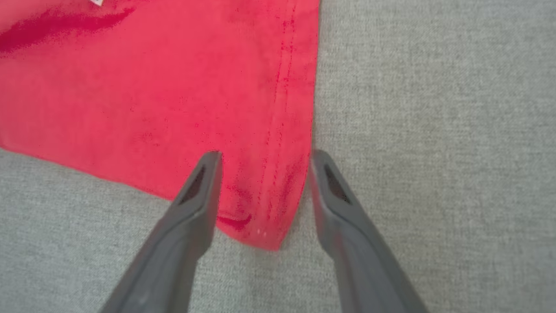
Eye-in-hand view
**Question:** what is distance of point (450, 126) to the camera
**Answer:** 12.1 cm

**Question:** the depth at point (101, 106)?
**Answer:** 16.3 cm

**Question:** Camera distance of point (533, 48)?
**Answer:** 12.2 cm

**Question:** In three-dimensional space, how far apart are point (183, 36) and point (101, 106)?
**Answer:** 5.6 cm

**Question:** Please tell me the depth of point (481, 243) as seen from the camera.
**Answer:** 10.9 cm

**Question:** How far off is point (352, 224) from whoever took this picture?
**Answer:** 8.0 cm

**Question:** How far is point (481, 243) away from point (533, 48)?
**Answer:** 8.0 cm

**Question:** Which is farther from the spot the photo was taken from, point (183, 36) or point (414, 241)?
**Answer:** point (183, 36)

